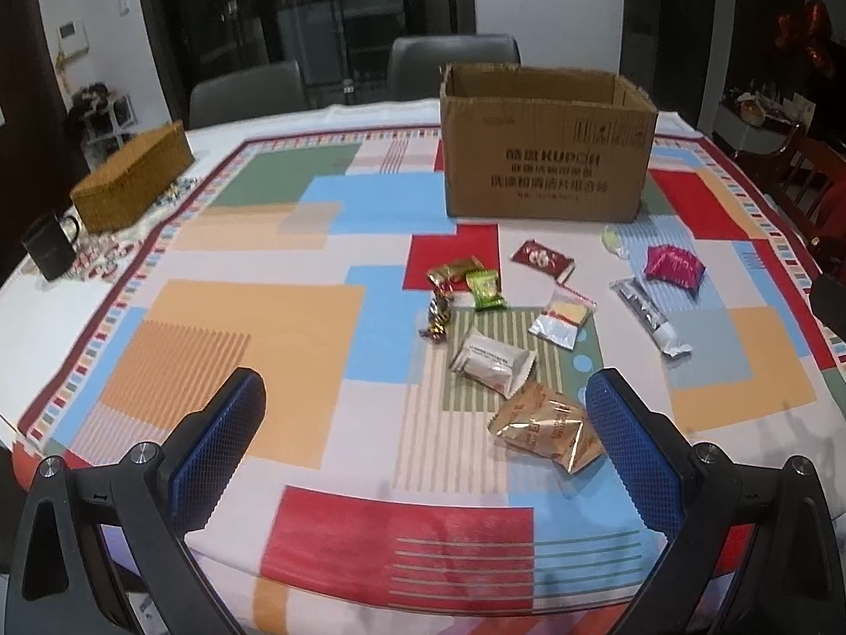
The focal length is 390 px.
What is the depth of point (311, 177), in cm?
58.8
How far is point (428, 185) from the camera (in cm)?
53.1
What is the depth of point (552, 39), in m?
1.301
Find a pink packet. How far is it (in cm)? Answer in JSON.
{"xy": [673, 266], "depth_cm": 34.1}
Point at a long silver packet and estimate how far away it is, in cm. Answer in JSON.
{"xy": [651, 314], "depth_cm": 31.0}
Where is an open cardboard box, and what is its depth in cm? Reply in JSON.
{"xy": [548, 145], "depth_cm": 38.1}
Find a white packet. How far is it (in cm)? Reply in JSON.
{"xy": [493, 358], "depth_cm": 28.2}
